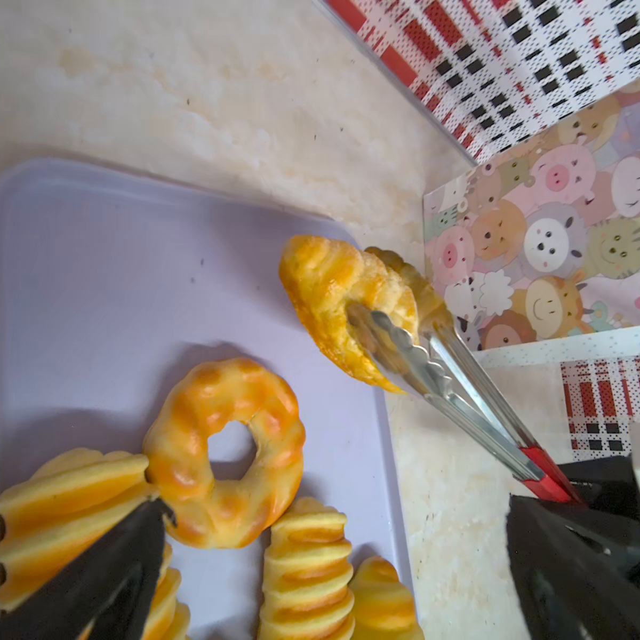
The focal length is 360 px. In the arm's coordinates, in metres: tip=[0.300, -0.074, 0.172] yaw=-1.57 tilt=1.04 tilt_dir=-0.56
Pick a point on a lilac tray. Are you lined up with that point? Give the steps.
Lilac tray: pixel (134, 287)
Spot straight below the gripper: (159, 492)
Error right in the image ≈ -0.025 m
Error up in the image ≈ 0.106 m
Image right, in the arm's axes = (cos(yaw), sin(yaw)) = (cos(-1.57), sin(-1.57)) = (0.001, -1.000)
Image up, in the arm's axes = (-sin(yaw), cos(yaw)) = (1.000, 0.001)
Move = error right × image right + error up × image up = -0.025 × (0.001, -1.000) + 0.106 × (1.000, 0.001) = (0.106, 0.025) m
Target = tip + move = (0.300, -0.074) + (0.106, 0.025) = (0.406, -0.049) m
Length of the move = √(0.106² + 0.025²) = 0.109 m
Lined up (within 0.02 m)? 0.109 ≥ 0.02, so no
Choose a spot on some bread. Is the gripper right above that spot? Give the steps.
Bread: pixel (309, 598)
Spot straight below the gripper: (159, 492)
Error right in the image ≈ 0.090 m
Error up in the image ≈ -0.059 m
Image right, in the arm's axes = (cos(yaw), sin(yaw)) = (cos(-1.57), sin(-1.57)) = (0.001, -1.000)
Image up, in the arm's axes = (-sin(yaw), cos(yaw)) = (1.000, 0.001)
Move = error right × image right + error up × image up = 0.090 × (0.001, -1.000) + (-0.059) × (1.000, 0.001) = (-0.059, -0.090) m
Target = tip + move = (0.300, -0.074) + (-0.059, -0.090) = (0.241, -0.164) m
Length of the move = √((-0.059)² + (-0.090)²) = 0.108 m
Lined up (within 0.02 m)? 0.108 ≥ 0.02, so no
